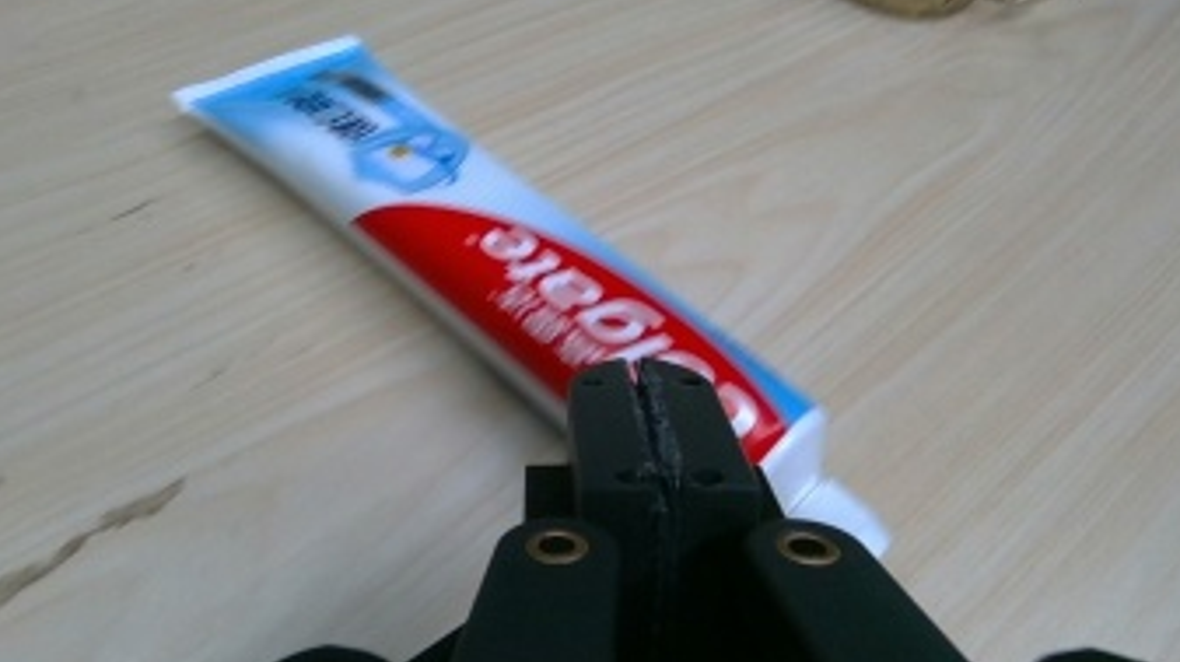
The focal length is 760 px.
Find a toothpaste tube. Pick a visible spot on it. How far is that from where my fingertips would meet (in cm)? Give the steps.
Where the fingertips would meet: at (632, 422), depth: about 11.4 cm
Toothpaste tube: at (537, 292), depth: about 16.3 cm
Forward = object depth - fingertip depth = 16.3 - 11.4 = 4.9 cm
Right of the fingertips: about -1.6 cm
Down from the fingertips: about -2.4 cm
Distance = sqrt(forward^2 + right^2 + down^2) = sqrt(4.9^2 + (-1.6)^2 + (-2.4)^2) = 5.7 cm
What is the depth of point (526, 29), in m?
0.259
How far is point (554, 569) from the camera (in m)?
0.069
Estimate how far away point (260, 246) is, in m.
0.199
